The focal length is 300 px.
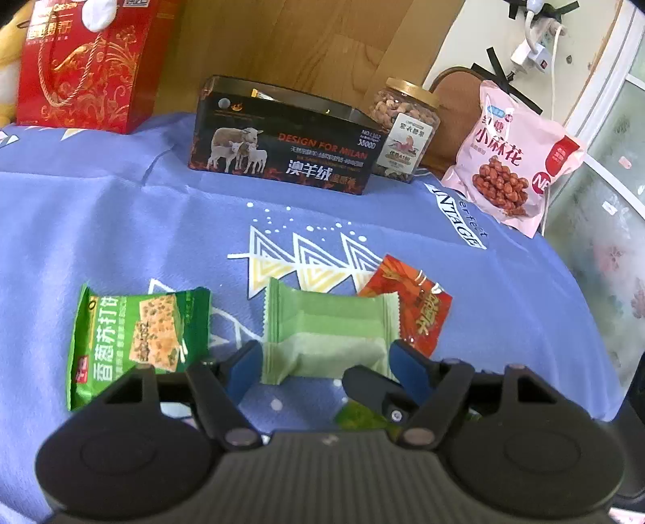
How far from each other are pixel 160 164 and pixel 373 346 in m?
0.257

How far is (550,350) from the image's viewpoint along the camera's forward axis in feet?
0.861

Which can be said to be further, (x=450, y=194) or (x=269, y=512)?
(x=450, y=194)

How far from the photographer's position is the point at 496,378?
0.084 m

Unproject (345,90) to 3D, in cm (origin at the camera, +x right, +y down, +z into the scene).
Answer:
(2.5, -31.2, 43.4)

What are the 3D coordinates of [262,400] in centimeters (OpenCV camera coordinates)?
(-3.5, 6.5, 14.4)

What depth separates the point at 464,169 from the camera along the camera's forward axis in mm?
514

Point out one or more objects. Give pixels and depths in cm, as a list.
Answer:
- table [121, 226]: 18.1 cm
- light green snack pack [329, 331]: 16.3 cm

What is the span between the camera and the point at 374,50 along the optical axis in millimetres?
381

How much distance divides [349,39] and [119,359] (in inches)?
19.58

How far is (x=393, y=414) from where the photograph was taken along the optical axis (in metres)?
0.127

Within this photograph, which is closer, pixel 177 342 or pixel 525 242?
pixel 177 342

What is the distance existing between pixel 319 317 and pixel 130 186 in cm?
20.0

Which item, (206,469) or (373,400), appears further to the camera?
(373,400)

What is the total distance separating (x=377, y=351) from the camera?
0.167 meters

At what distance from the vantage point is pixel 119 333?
0.118 metres

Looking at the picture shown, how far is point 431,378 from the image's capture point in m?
0.101

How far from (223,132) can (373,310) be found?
0.217m
